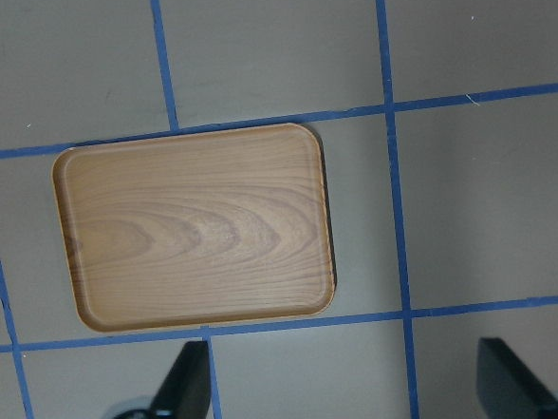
the tray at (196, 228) L/R of the gripper ... left
